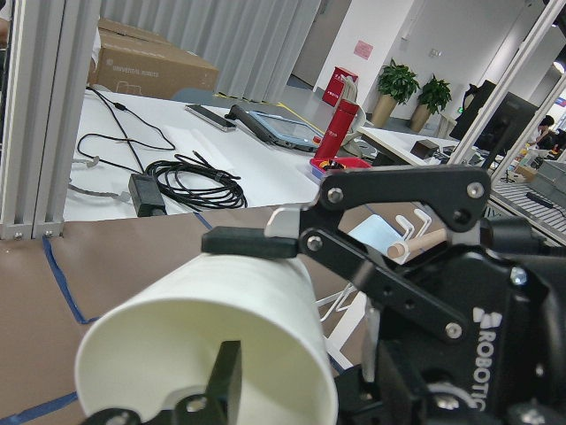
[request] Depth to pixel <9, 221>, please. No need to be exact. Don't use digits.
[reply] forty-four centimetres
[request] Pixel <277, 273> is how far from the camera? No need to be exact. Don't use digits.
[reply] fifteen centimetres
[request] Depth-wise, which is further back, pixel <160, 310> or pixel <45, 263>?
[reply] pixel <45, 263>
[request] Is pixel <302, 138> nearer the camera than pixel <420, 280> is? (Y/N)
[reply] N
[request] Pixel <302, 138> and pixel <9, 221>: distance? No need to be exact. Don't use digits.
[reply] one hundred nine centimetres
